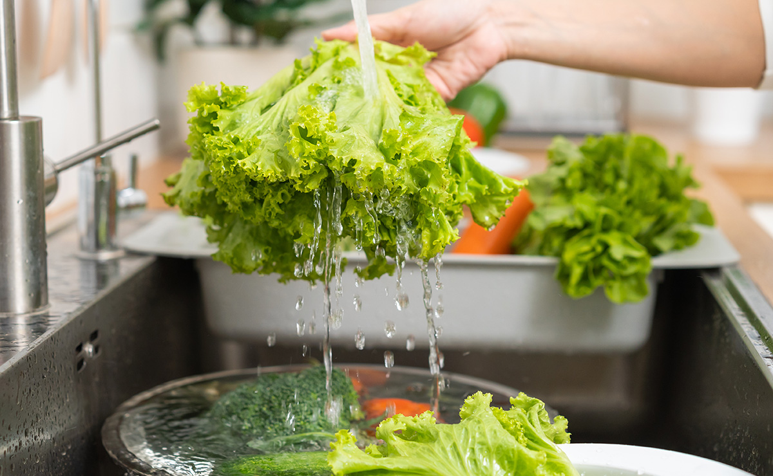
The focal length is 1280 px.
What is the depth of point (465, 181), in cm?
90.7
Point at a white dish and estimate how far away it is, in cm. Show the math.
Position in the image: (502, 161)
Endpoints: (471, 150), (528, 169)
Apparent size = sqrt((528 - 471)**2 + (169 - 150)**2) = 60 px
Physical size ~ 7.4 cm
Distance from the camera = focal length * physical size / apparent size = 1280 * 7.4 / 60 = 157.9 cm
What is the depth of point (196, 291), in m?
1.198
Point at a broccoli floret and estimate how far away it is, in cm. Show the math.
Position in the image: (286, 407)
Endpoints: (209, 415), (356, 398)
Apparent size = sqrt((356 - 209)**2 + (415 - 398)**2) = 148 px
Physical size ~ 11.5 cm
Distance from the camera = focal length * physical size / apparent size = 1280 * 11.5 / 148 = 99.5 cm
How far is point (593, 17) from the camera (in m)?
1.186
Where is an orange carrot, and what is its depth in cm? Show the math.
Position in the image: (499, 231)
Endpoints: (452, 252), (533, 204)
Apparent size = sqrt((533 - 452)**2 + (252 - 204)**2) = 94 px
Physical size ~ 9.5 cm
Distance from the camera = focal length * physical size / apparent size = 1280 * 9.5 / 94 = 129.4 cm
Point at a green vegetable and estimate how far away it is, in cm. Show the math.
Position in the image: (332, 166)
Endpoints: (167, 179), (517, 182)
Apparent size = sqrt((517 - 167)**2 + (182 - 179)**2) = 350 px
Physical size ~ 24.5 cm
Distance from the camera = focal length * physical size / apparent size = 1280 * 24.5 / 350 = 89.6 cm
